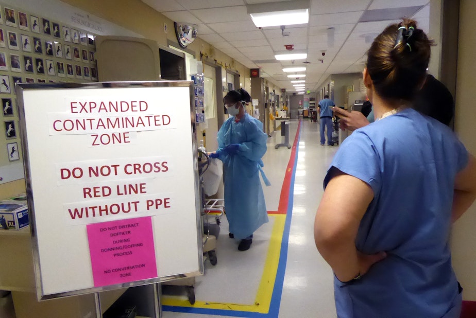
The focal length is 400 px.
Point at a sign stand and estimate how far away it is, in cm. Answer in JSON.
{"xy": [111, 186], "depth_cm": 171.2}
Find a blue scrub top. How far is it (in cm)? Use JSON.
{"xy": [403, 218], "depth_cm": 135.8}
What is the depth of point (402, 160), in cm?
132.6
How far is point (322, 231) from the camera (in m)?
1.315
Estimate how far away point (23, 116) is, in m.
1.625
